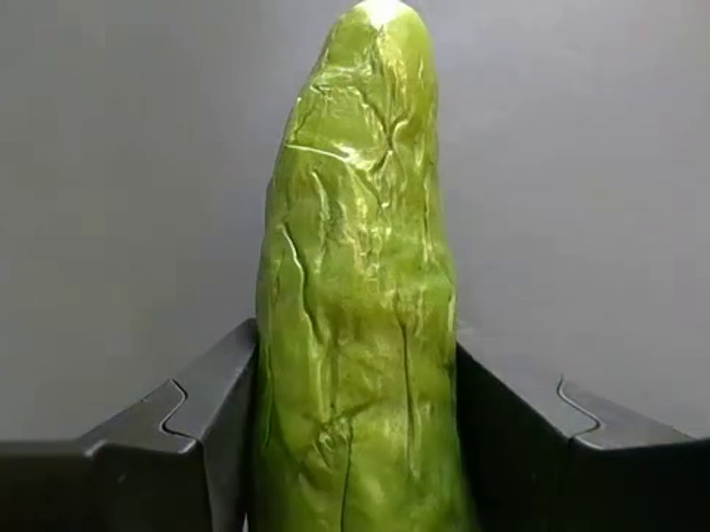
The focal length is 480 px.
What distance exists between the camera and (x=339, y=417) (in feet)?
0.24

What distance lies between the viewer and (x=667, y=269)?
0.16 meters

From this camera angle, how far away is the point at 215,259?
0.489ft

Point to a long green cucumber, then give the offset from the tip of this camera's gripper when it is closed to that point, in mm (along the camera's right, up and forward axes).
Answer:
(354, 266), offset (-3, 19, -31)

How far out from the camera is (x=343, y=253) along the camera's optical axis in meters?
0.08

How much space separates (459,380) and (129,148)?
13.1 centimetres

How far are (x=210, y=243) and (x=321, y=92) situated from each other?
7.6 centimetres

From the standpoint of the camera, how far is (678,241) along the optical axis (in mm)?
168

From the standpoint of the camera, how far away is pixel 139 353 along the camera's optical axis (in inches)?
5.45

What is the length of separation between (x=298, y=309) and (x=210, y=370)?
17mm

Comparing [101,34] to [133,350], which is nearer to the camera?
[133,350]

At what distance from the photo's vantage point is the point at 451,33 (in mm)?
183

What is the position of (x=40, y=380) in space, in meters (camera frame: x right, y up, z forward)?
(-0.092, -0.034, 0.133)

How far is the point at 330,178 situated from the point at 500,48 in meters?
0.13

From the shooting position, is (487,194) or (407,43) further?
(487,194)

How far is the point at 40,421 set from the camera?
130mm

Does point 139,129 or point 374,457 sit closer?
point 374,457

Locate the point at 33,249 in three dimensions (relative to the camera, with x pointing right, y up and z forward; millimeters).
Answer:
(-102, 5, 143)
